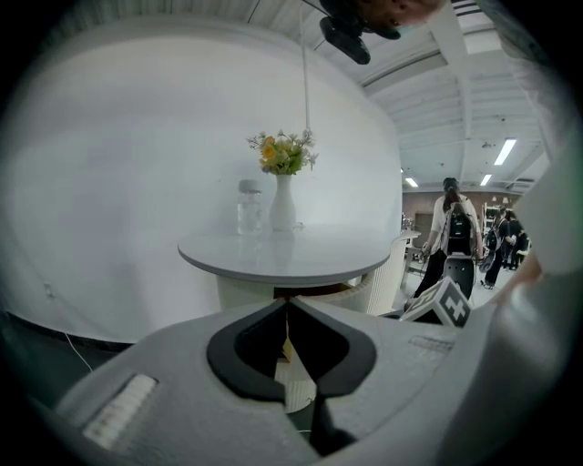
Estimate the camera's range to the spot at (308, 121). Tell me briefly.
=> 80.6 centimeters or so.
Depth to the spot at (408, 271), please. Tell me briefly.
=> Somewhere near 196.6 centimeters.
Find the real distance, not the image one, between the spot at (399, 219) and the spot at (210, 254). Tell me briefly.
=> Roughly 255.4 centimeters in a straight line.
How much distance separates the camera from the spot at (210, 254)? Tell me briefly.
=> 18.6 centimeters, roughly.
Determine the distance from the spot at (187, 233) to the spot at (408, 271). Tell me briefly.
=> Estimated: 304.2 centimeters.
